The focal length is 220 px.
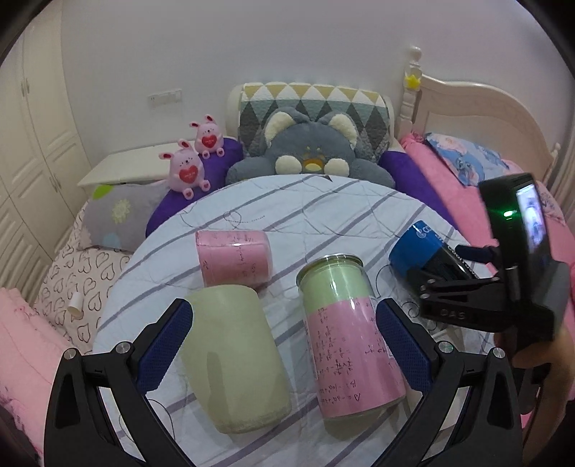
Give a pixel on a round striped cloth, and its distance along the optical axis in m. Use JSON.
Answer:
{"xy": [287, 212], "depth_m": 0.320}

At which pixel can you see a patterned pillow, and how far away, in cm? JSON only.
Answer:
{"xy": [312, 104], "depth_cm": 80.8}

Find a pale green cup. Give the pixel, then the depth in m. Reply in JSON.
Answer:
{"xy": [233, 356], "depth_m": 0.126}

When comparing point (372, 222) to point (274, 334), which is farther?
point (372, 222)

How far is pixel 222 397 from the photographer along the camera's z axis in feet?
0.36

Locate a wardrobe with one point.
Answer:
(32, 144)

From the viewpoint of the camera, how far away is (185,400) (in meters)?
0.14

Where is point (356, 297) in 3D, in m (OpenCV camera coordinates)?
(0.057, 0.047, 0.159)

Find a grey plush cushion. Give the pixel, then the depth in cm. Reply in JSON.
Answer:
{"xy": [308, 155], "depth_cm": 76.9}

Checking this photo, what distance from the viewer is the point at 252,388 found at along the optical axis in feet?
0.38

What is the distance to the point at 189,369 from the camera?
12.6 centimetres

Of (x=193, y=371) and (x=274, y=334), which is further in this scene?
(x=274, y=334)

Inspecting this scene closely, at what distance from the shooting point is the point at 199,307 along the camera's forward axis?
0.463 feet

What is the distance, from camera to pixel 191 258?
261 mm

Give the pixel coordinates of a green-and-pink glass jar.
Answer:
(348, 341)

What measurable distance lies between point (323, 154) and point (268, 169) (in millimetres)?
206

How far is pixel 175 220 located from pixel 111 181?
3.314ft

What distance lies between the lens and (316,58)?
30.38 inches

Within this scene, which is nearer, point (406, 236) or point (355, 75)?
point (406, 236)

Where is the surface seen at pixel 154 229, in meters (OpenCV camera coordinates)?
(-0.333, -0.018, 0.509)

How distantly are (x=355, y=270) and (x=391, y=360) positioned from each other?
8.2 cm

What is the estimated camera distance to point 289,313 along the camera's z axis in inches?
8.50

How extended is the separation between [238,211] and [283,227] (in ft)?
0.24
